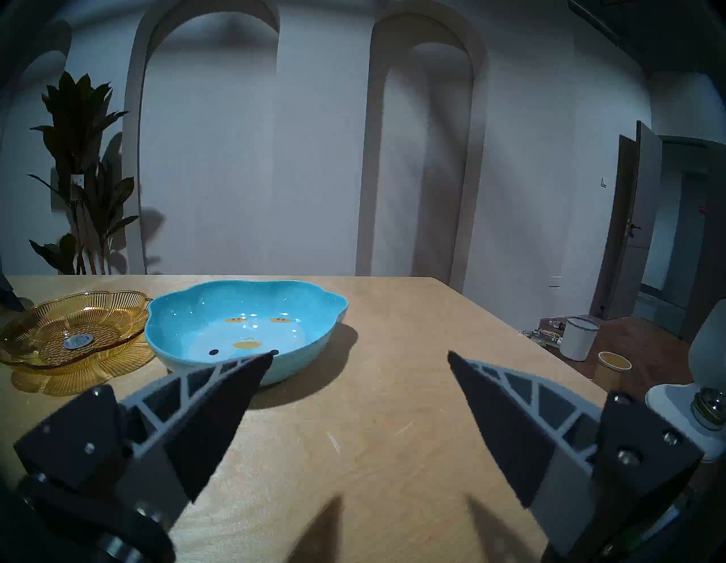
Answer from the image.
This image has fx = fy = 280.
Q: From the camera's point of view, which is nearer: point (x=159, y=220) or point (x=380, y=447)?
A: point (x=380, y=447)
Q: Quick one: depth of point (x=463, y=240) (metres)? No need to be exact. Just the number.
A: 1.9
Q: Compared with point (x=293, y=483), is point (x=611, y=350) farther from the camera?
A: Yes.
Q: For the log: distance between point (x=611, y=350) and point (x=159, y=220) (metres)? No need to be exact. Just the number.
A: 3.3
